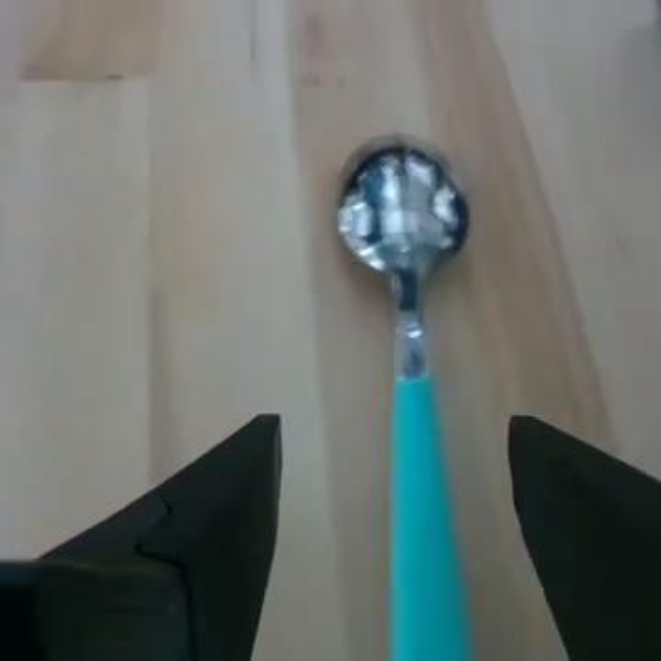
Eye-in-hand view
Is a rightward sweep from the image centre the one that risks meeting the teal handle located at (430,617)?
A) yes
B) no
A
After a pan to centre the teal handle located at (430,617) that goes twice as far as needed, on which side of centre does the teal handle located at (430,617) end up, right or left?
A) right
B) left
B
